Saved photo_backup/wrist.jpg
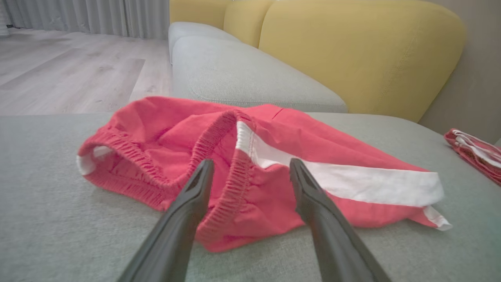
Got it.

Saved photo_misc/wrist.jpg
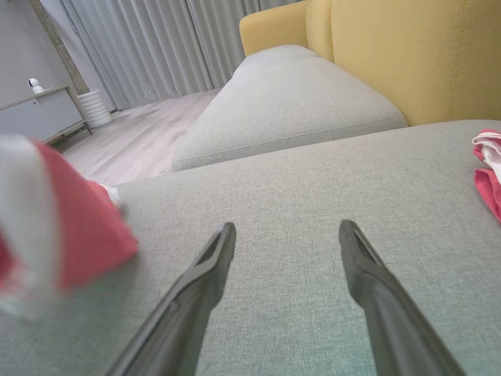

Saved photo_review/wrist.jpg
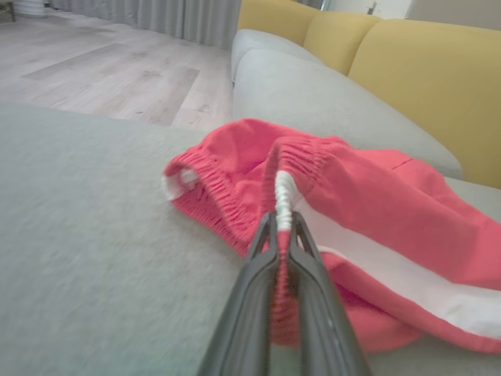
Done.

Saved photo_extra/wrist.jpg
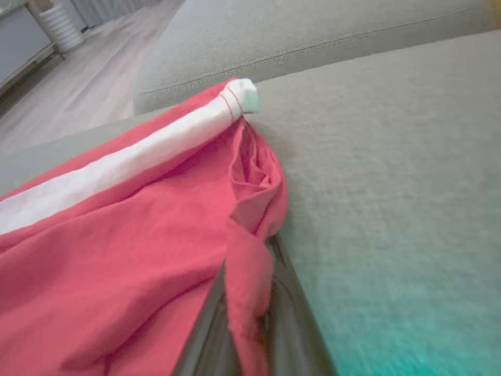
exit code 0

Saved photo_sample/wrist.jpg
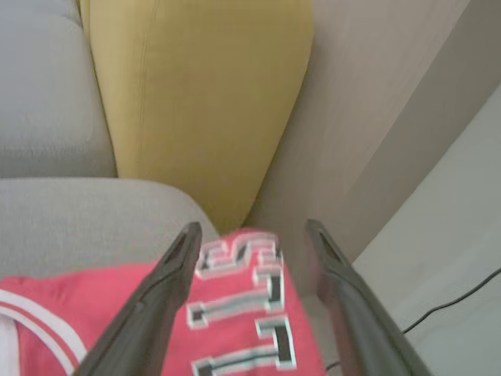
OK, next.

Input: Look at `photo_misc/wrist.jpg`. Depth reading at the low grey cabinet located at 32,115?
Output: That's 229.3cm.
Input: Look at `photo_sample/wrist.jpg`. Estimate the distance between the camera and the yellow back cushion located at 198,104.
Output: The yellow back cushion located at 198,104 sits about 41.9cm away.
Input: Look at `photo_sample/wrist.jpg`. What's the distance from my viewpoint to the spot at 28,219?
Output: Roughly 25.5cm.
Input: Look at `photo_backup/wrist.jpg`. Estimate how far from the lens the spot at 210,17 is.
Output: It's 226.6cm away.
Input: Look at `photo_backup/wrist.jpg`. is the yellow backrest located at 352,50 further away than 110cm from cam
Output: nope
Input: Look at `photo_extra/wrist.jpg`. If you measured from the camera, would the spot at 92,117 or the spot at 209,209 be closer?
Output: That's the spot at 209,209.
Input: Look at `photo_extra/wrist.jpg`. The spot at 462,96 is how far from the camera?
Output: The spot at 462,96 sits about 14.0cm away.
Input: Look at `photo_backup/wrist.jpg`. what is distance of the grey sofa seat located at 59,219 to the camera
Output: That's 13.0cm.
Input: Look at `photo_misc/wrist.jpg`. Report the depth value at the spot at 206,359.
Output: It's roughly 14.7cm from the lens.
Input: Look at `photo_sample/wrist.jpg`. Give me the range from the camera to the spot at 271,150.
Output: It's about 54.8cm away.
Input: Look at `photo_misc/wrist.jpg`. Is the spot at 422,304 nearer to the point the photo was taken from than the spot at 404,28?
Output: yep
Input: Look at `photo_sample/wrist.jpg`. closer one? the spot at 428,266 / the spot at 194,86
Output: The spot at 194,86, it seems.
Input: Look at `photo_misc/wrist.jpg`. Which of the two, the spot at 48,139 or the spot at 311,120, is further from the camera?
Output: Farther: the spot at 48,139
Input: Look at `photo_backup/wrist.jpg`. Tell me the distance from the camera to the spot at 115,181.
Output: The camera is 15.6cm from the spot at 115,181.
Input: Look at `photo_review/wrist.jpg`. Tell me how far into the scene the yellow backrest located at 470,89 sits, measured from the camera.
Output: Maybe 65.4cm.
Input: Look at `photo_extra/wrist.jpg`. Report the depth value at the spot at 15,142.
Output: About 141.1cm.
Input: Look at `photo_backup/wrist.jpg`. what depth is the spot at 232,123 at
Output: 14.9cm.
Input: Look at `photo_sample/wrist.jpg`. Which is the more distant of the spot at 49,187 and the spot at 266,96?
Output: The spot at 266,96 is further away.
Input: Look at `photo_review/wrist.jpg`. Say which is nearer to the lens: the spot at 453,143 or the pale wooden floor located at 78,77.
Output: The spot at 453,143 is closer to the camera.
